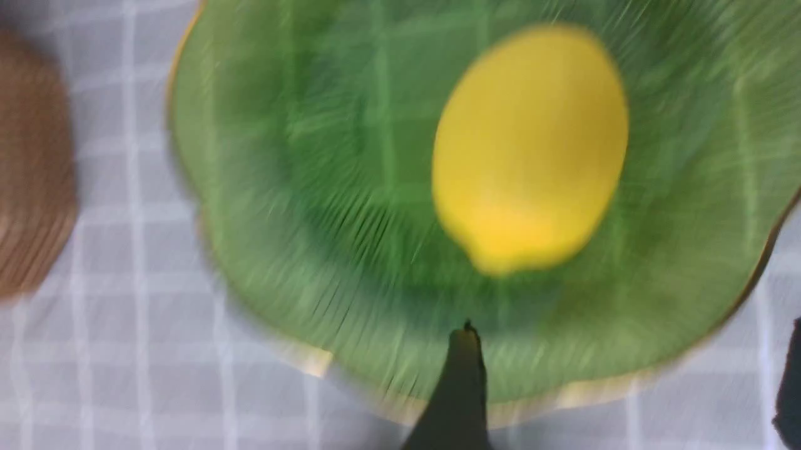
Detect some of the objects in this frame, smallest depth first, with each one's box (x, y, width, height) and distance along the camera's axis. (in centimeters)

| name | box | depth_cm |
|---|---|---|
| green glass plate | [170, 0, 631, 418] | 27.3 |
| brown woven basket | [0, 29, 78, 269] | 30.0 |

